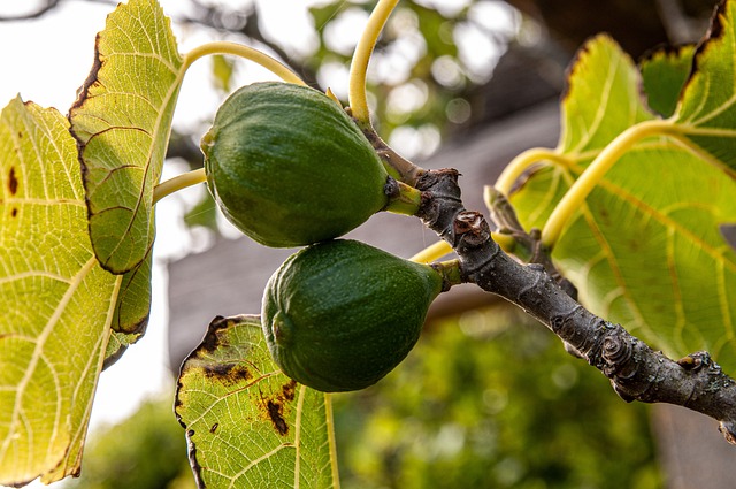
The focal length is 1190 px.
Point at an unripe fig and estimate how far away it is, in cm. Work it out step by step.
Location: (291, 165)
Edges: (213, 123), (376, 211)
Apparent span = sqrt((376 - 213)^2 + (211 - 123)^2) = 185 px
True span ≈ 4.2 cm
Depth = focal length * true span / apparent span = 1190 * 4.2 / 185 = 27.0 cm
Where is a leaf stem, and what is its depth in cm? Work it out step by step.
Location: (597, 175)
Edges: (542, 243), (652, 120)
Apparent span = sqrt((652 - 542)^2 + (243 - 120)^2) = 165 px
True span ≈ 4.7 cm
Depth = focal length * true span / apparent span = 1190 * 4.7 / 165 = 33.9 cm
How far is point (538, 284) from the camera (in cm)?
28.8
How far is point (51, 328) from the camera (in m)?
0.274
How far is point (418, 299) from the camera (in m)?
0.280
